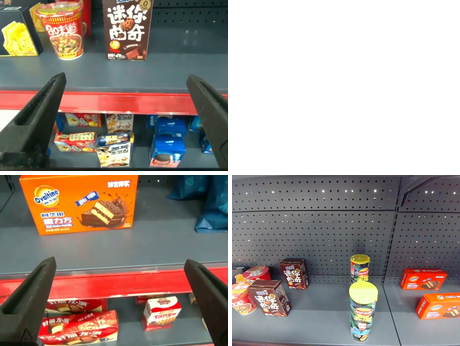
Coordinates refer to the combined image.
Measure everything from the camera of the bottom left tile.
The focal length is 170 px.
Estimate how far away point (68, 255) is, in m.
0.280
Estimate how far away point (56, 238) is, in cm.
31.1
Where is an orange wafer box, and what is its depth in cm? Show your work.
Pixel: (80, 203)
Opposite edges: (28, 205), (134, 205)
Size in pixels = 134 - 28 = 106 px
Actual size ≈ 17.4 cm
Depth = focal length × actual size / size in pixels = 170 × 17.4 / 106 = 27.9 cm
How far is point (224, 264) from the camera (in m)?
0.268
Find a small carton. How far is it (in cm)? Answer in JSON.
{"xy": [161, 313], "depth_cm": 54.1}
